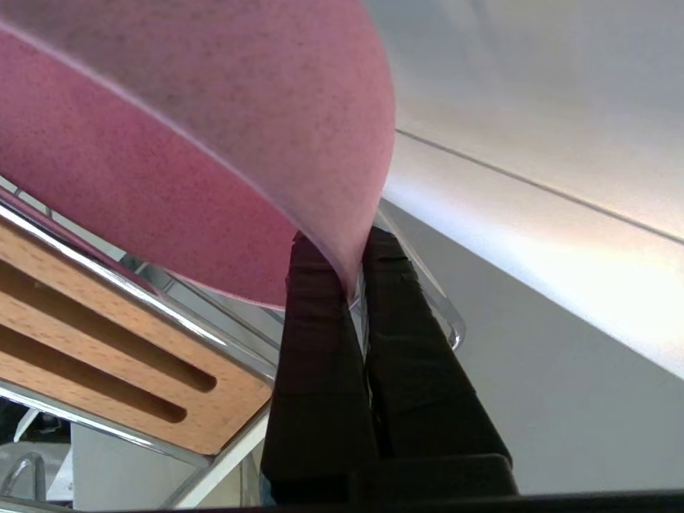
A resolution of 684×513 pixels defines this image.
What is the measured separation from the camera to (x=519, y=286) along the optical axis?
67.2 cm

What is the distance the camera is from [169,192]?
0.180 m

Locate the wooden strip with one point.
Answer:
(33, 285)

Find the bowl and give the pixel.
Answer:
(139, 142)

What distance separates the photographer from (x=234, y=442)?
0.743 ft

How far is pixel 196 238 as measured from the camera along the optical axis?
18.2 centimetres

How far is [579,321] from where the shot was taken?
604mm
